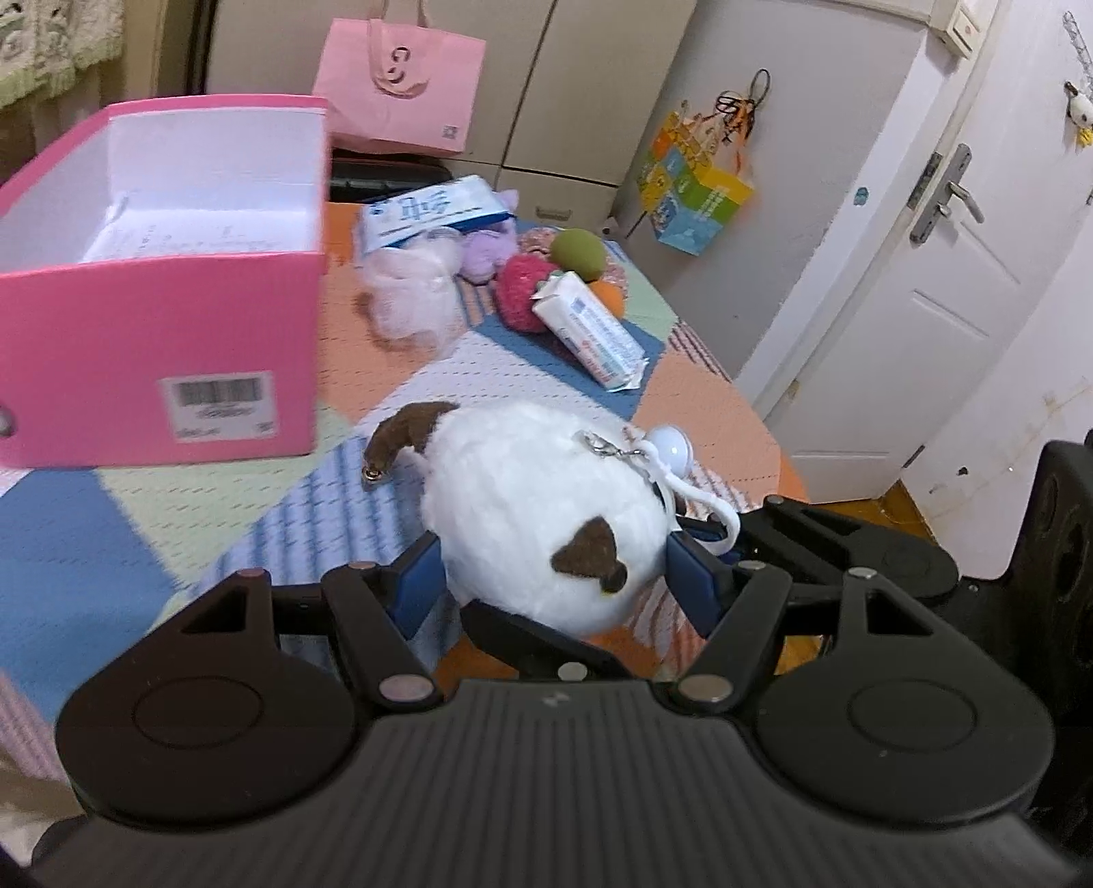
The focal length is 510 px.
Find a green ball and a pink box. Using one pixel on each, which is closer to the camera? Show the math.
Green ball: pixel (578, 251), depth ≈ 36.5 cm
Pink box: pixel (161, 238), depth ≈ 30.0 cm
Comparison: 30.0 < 36.5
Closer: pink box
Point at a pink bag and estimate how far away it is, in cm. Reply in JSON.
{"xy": [400, 87], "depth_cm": 78.0}
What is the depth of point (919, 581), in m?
0.127
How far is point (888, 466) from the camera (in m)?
1.354
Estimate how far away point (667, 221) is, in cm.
91.9
